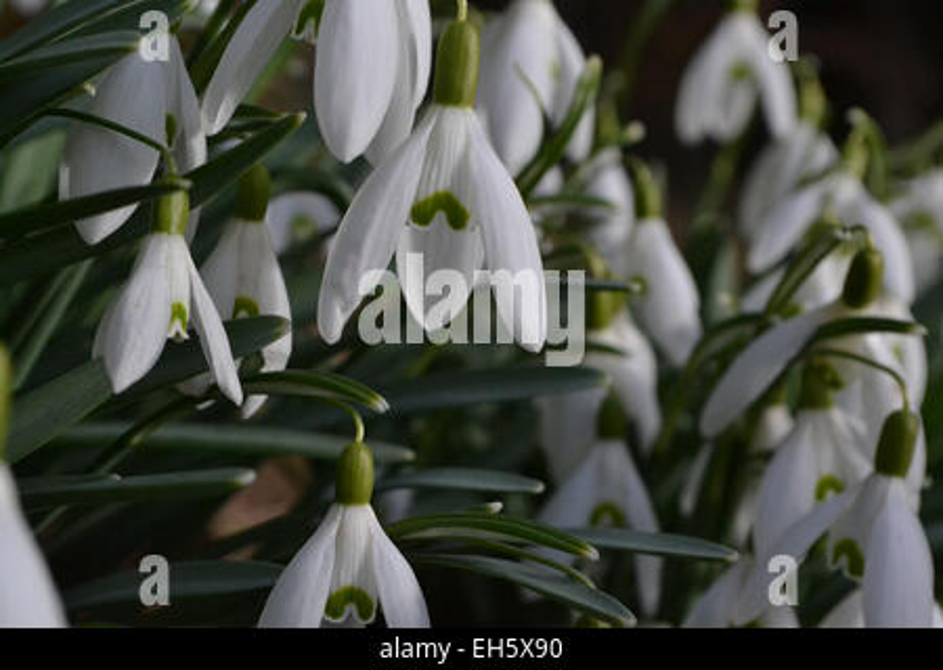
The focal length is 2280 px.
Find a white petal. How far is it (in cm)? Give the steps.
Pixel: (508, 241)
Edge pixels: (472, 116), (537, 350)
Size in pixels = √((537 − 472)² + (350 − 116)²) = 243 px
True size ≈ 2.2 cm
Distance from the camera = focal length × true size ÷ size in pixels = 2280 × 2.2 ÷ 243 = 20.6 cm
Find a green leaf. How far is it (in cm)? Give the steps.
Pixel: (231, 442)
Edge pixels: (63, 434), (411, 455)
Size in pixels = √((411 − 63)² + (455 − 434)²) = 349 px
True size ≈ 3.8 cm
Distance from the camera = focal length × true size ÷ size in pixels = 2280 × 3.8 ÷ 349 = 24.8 cm
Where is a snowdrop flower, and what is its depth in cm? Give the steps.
Pixel: (441, 214)
Edge pixels: (424, 323), (470, 26)
Size in pixels = √((470 − 424)² + (323 − 26)²) = 301 px
True size ≈ 2.8 cm
Distance from the camera = focal length × true size ÷ size in pixels = 2280 × 2.8 ÷ 301 = 21.2 cm
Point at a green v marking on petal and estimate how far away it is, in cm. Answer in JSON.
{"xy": [441, 206], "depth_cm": 21.2}
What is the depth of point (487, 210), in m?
0.207
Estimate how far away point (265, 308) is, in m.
0.228
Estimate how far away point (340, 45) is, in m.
0.202
